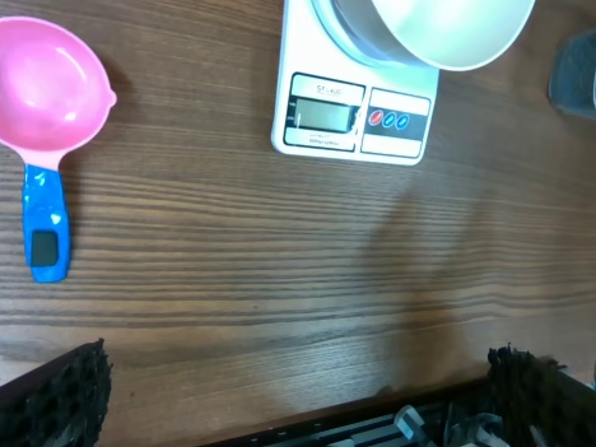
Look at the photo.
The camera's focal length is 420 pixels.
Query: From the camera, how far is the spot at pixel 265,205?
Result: 345mm.
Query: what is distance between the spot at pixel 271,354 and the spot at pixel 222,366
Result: 46mm.
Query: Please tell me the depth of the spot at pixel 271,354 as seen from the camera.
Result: 377mm.
